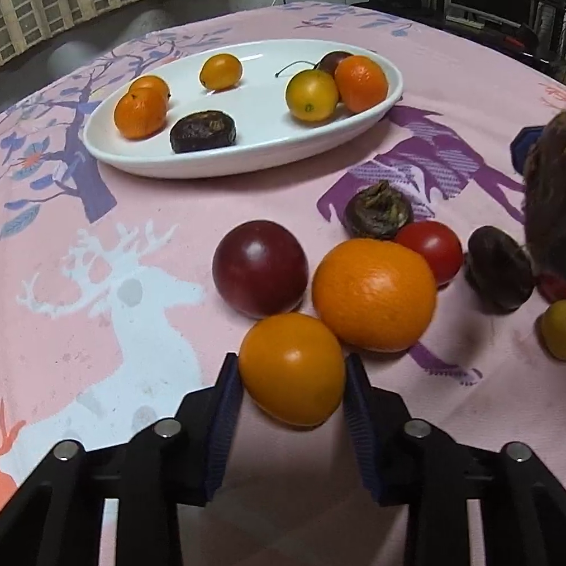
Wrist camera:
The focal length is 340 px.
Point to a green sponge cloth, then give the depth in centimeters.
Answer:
I can't see the green sponge cloth here.
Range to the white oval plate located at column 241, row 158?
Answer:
16.6 cm.
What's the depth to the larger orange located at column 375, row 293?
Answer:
10.8 cm.
